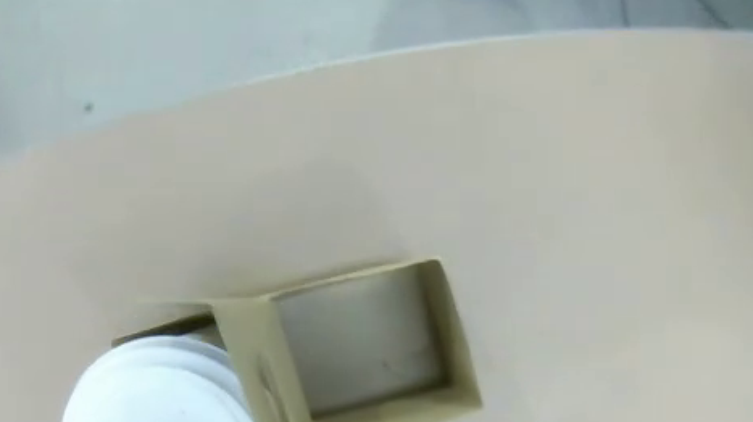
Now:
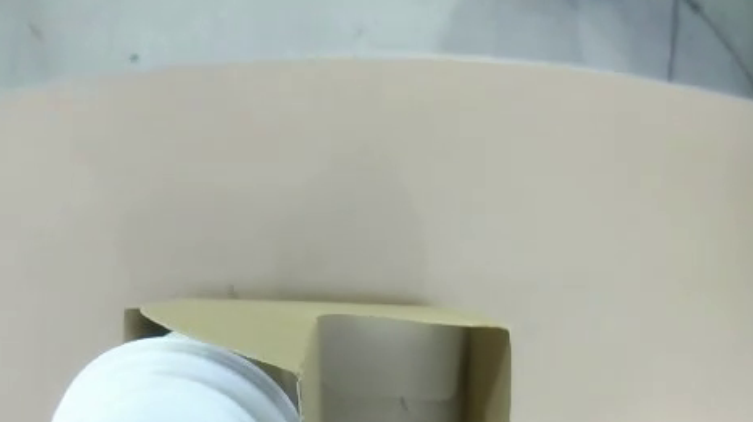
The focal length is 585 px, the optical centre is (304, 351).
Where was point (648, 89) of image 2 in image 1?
[621, 40]
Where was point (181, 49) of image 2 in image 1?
[132, 89]
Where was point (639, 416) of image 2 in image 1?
[678, 379]
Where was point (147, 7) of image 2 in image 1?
[90, 54]
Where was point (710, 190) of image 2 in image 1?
[703, 132]
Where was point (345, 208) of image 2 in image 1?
[338, 229]
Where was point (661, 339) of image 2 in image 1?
[686, 296]
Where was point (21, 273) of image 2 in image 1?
[16, 361]
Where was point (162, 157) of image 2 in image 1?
[135, 213]
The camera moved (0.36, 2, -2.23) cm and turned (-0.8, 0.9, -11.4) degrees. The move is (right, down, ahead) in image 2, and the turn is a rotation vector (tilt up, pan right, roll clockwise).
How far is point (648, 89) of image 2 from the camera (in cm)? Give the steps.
Same point in image 1: (621, 40)
Lens distortion: too large to triangulate
Depth ≈ 38.5 cm
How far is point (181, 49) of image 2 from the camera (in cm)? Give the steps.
Same point in image 1: (132, 89)
Lens distortion: too large to triangulate
Depth ≈ 122.2 cm
